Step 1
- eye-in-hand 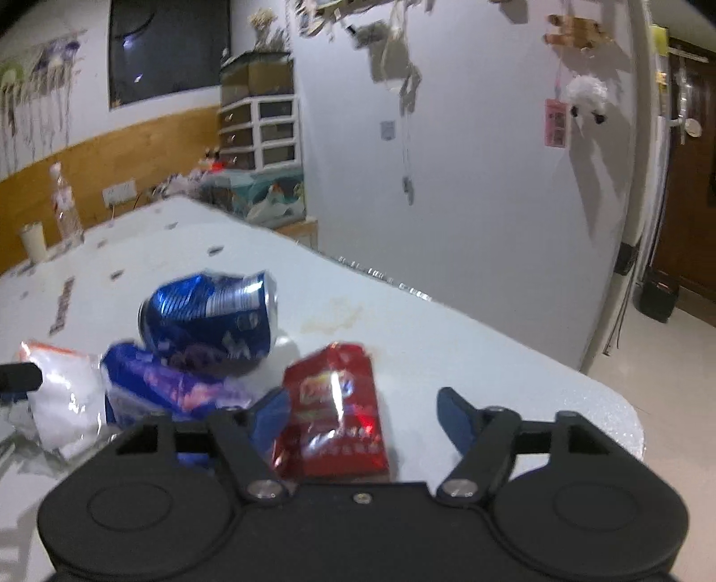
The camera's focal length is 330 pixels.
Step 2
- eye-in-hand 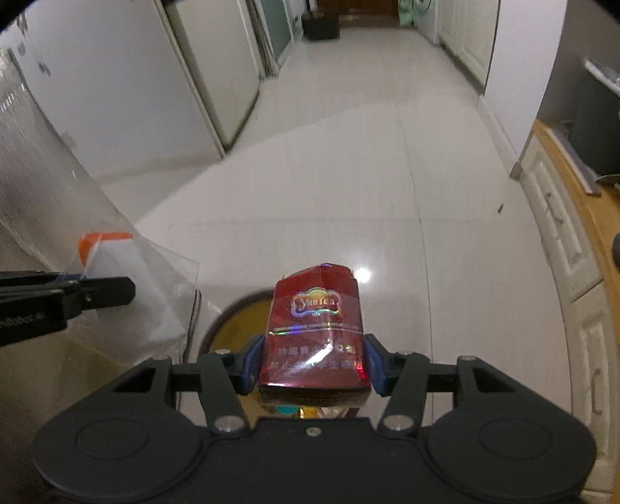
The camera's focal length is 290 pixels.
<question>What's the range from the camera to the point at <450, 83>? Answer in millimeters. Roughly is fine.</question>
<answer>1141 mm</answer>
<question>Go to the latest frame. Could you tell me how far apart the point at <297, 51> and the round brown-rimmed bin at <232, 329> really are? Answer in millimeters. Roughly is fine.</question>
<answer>1881 mm</answer>
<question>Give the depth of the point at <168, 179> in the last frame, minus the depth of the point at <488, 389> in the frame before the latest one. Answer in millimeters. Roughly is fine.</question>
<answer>816 mm</answer>
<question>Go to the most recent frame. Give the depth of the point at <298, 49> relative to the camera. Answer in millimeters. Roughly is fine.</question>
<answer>1547 mm</answer>
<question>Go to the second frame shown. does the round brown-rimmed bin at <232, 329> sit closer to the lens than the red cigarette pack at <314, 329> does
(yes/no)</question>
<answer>no</answer>
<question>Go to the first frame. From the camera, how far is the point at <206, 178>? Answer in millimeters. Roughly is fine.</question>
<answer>1207 mm</answer>
